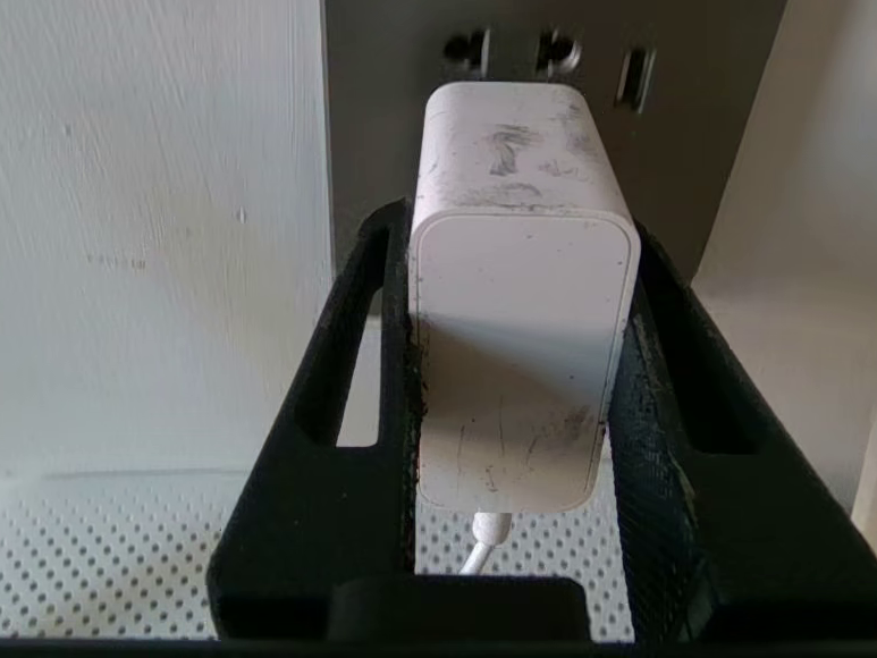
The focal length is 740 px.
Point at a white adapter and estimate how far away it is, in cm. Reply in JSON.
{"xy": [522, 236], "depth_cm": 9.6}
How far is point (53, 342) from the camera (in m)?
0.189
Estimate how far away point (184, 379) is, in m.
0.200
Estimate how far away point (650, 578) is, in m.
0.084
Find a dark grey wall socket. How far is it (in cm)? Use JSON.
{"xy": [623, 13], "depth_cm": 14.2}
